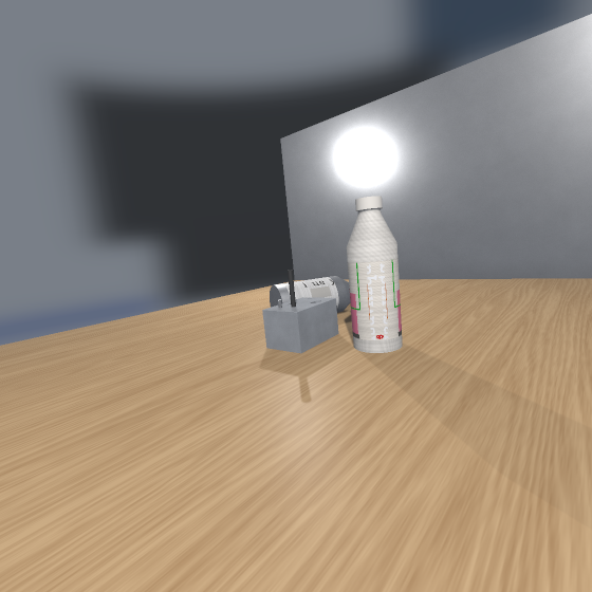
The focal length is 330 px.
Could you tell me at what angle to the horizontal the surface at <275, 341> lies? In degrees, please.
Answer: about 90 degrees
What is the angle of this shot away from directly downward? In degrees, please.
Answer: about 81 degrees
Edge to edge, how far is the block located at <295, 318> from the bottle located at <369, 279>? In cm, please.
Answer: about 4 cm
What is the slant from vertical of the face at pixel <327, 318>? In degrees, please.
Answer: about 0 degrees
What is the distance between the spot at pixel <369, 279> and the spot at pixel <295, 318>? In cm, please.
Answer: about 10 cm
